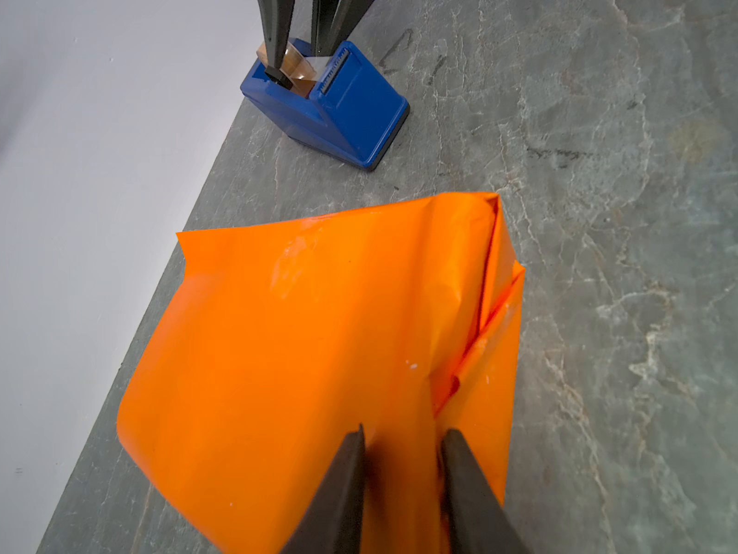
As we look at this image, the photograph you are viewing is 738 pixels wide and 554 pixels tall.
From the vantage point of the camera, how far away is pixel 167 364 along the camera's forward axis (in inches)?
7.63

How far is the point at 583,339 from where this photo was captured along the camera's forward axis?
13.4cm

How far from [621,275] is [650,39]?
5.09 inches

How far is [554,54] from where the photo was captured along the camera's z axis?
0.618 ft

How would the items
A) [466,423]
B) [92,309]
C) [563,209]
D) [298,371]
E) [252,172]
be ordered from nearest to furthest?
[466,423], [298,371], [563,209], [252,172], [92,309]

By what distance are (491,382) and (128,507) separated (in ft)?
1.231

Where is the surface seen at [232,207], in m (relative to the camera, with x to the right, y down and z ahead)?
(-0.161, -0.077, 0.389)

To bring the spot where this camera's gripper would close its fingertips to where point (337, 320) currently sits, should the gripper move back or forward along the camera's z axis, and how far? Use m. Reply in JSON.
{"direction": "forward", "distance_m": 0.029}

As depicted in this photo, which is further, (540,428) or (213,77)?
(213,77)

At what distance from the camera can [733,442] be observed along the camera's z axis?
9.8cm

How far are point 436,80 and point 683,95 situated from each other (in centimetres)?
16.2

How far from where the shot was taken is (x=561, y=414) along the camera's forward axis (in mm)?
131

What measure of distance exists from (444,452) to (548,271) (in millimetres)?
109

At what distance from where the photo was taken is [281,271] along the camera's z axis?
0.157m

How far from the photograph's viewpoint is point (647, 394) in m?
0.115

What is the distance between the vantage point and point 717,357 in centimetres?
10.6

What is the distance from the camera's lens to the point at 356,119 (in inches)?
9.01

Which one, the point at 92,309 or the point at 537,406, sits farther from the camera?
the point at 92,309

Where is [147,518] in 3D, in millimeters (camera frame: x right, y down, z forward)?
(-188, 193, 289)

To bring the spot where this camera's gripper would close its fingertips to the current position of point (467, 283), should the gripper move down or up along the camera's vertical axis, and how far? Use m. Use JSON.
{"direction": "up", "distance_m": 0.048}

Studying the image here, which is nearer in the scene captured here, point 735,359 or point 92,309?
point 735,359

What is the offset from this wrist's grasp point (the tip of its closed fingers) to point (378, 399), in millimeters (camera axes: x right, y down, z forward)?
(-5, -14, 4)

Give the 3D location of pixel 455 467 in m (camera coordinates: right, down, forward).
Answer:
(0.022, 0.044, 0.075)

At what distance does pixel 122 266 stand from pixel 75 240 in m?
0.050

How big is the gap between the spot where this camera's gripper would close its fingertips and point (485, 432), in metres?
0.030

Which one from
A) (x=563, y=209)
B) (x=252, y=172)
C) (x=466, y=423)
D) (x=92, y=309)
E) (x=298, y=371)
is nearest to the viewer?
(x=466, y=423)

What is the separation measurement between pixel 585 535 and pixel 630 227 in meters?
0.124
